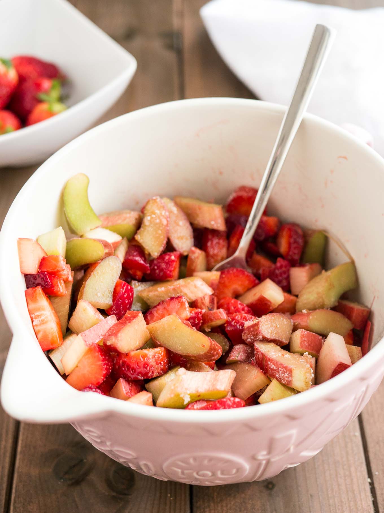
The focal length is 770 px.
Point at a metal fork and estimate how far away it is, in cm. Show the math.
Position in the image: (284, 139)
Opposite edges: (233, 266), (327, 29)
Size in the image = √((327 - 233)² + (266 - 29)²) = 255 px
Physical size ≈ 14.0 cm
Depth = focal length × physical size / size in the image = 770 × 14.0 / 255 = 42.3 cm
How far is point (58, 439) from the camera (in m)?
0.417
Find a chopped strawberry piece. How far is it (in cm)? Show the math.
Position in the image: (43, 319)
Opposite edges: (32, 288), (54, 348)
Size in the image = √((54 - 32)² + (348 - 288)²) = 64 px
Physical size ≈ 3.1 cm
Depth = focal length × physical size / size in the image = 770 × 3.1 / 64 = 37.3 cm
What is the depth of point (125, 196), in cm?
46.7
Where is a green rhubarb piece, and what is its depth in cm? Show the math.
Position in the image: (327, 287)
Opposite edges: (296, 309), (355, 269)
Size in the image = √((355 - 296)² + (309 - 269)²) = 71 px
Physical size ≈ 4.0 cm
Depth = focal length × physical size / size in the image = 770 × 4.0 / 71 = 43.4 cm
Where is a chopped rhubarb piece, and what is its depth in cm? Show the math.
Position in the image: (195, 387)
Opposite edges: (158, 397), (234, 377)
Size in the image = √((234 - 158)² + (397 - 377)²) = 79 px
Physical size ≈ 3.6 cm
Depth = focal length × physical size / size in the image = 770 × 3.6 / 79 = 35.1 cm
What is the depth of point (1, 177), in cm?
55.0
